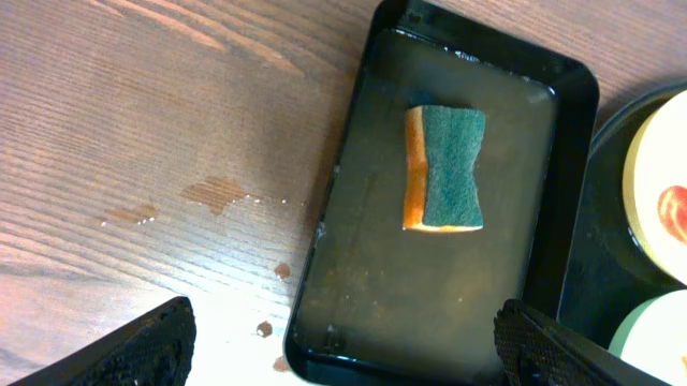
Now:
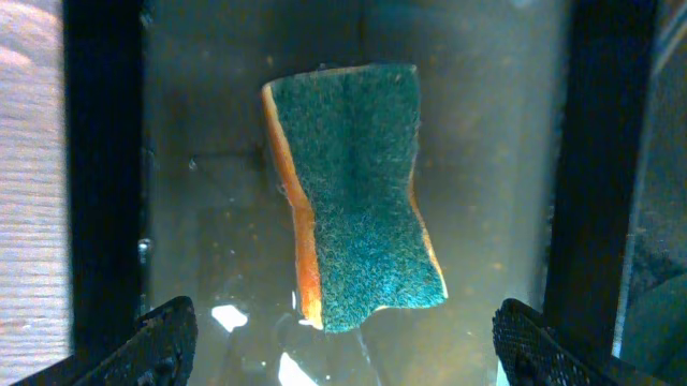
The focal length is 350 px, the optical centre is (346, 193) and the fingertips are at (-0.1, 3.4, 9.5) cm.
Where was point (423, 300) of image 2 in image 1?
[472, 222]
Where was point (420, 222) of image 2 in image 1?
[474, 184]
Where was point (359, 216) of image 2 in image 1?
[448, 173]
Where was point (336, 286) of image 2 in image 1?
[434, 202]
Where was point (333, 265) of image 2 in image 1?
[434, 191]
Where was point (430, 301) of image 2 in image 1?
[475, 223]
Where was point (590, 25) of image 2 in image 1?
[563, 123]
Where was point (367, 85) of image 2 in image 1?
[463, 116]
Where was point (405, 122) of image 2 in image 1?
[476, 136]
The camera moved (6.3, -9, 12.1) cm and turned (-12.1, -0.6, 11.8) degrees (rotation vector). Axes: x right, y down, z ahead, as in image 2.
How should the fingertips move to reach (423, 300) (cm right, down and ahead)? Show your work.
Match in image 1: (472, 222)
Lens distortion: small
Without the rotation = (472, 222) rotated by (12.1, 0.6, -11.8) degrees = (473, 121)
Shift in y = 121 - 300 = -179 px
Pixels from centre = 121 - 193 = -72 px
Depth = (focal length * move down - pixels from centre * move ahead) / shift = (350 * (-9) - (-72) * 12.1) / (-179) = (-3150 - (-871.2)) / (-179) = -2278.8 / (-179) = 12.7 cm
Right of the camera = (x - centre x) * depth / focal length = (423 - 346) * 12.7 / 350 = 2.8 cm
Down from the camera = (y - centre y) * depth / focal length = (300 - 193) * 12.7 / 350 = 3.9 cm
From the fingertips = (right, down, depth) - fingertips = (2.8, 3.9, 12.7) - (-0.1, 3.4, 9.5) = (2.9, 0.5, 3.2) cm
Between the fingers? no
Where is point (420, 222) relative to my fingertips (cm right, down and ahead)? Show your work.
Match in image 1: (474, 184)
Lens distortion: small
Without the rotation = (474, 184) rotated by (12.1, 0.6, -11.8) degrees = (470, 81)
Shift in y = 81 - 222 = -141 px
Pixels from centre = 81 - 193 = -112 px
Depth = (focal length * move down - pixels from centre * move ahead) / shift = (350 * (-9) - (-112) * 12.1) / (-141) = (-3150 - (-1355.2)) / (-141) = -1794.8 / (-141) = 12.7 cm
Right of the camera = (x - centre x) * depth / focal length = (420 - 346) * 12.7 / 350 = 2.7 cm
Down from the camera = (y - centre y) * depth / focal length = (222 - 193) * 12.7 / 350 = 1.1 cm
From the fingertips = (right, down, depth) - fingertips = (2.7, 1.1, 12.7) - (-0.1, 3.4, 9.5) = (2.8, -2.3, 3.2) cm
Between the fingers? no
